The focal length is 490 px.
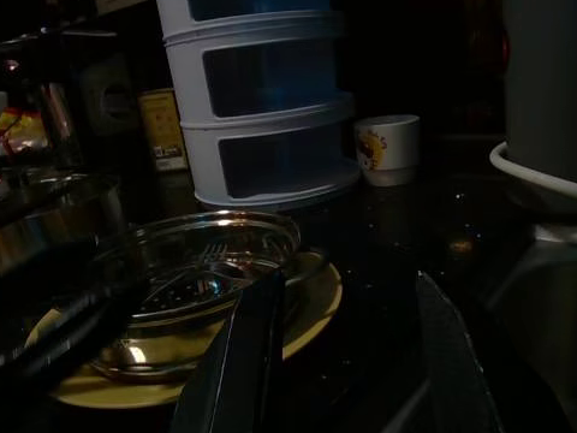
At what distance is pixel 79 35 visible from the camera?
818mm

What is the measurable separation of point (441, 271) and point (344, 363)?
0.14 meters

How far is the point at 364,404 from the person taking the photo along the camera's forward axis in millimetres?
277

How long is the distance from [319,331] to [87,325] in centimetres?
13.1

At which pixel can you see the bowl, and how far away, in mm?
(208,266), 368 mm

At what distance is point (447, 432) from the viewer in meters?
0.08

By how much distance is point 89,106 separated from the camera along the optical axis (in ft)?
2.73

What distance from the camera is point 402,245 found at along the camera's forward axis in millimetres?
450

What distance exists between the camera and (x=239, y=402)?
7.1 centimetres

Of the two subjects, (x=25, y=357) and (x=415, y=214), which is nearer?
(x=25, y=357)

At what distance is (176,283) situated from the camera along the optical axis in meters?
0.35

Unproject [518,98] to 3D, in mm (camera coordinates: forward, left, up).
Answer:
(462, -223, 115)

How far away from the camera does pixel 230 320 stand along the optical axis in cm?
8.8

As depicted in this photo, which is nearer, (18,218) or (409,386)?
(409,386)

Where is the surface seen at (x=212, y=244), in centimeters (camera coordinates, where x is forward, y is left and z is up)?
(39.0, 6.0, -2.2)

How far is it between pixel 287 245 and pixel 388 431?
13.0cm

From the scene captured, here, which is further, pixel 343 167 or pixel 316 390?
pixel 343 167

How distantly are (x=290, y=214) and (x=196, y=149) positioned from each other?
0.476 ft
